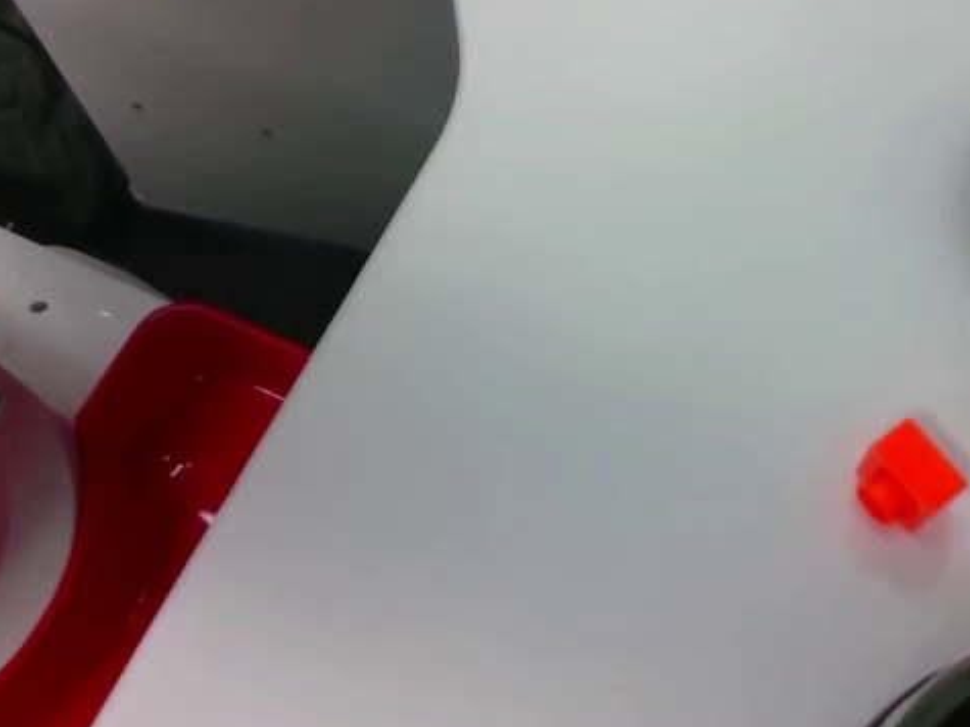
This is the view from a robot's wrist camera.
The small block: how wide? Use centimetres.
1.8 cm
